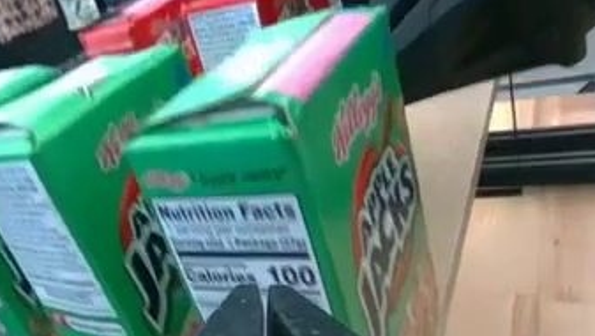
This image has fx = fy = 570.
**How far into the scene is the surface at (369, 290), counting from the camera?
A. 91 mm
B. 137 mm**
B

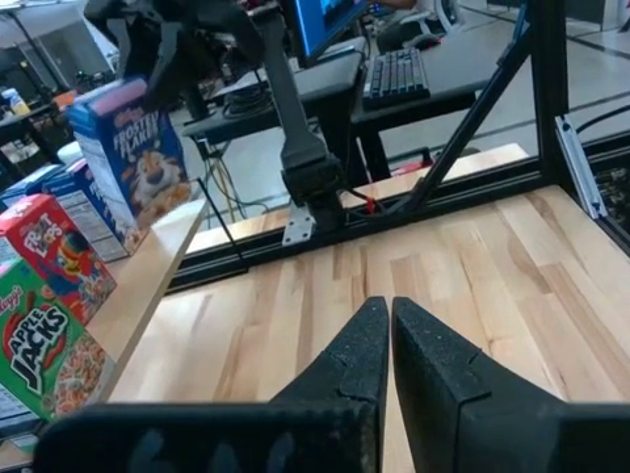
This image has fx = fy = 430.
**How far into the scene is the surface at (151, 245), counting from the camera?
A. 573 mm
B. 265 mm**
A

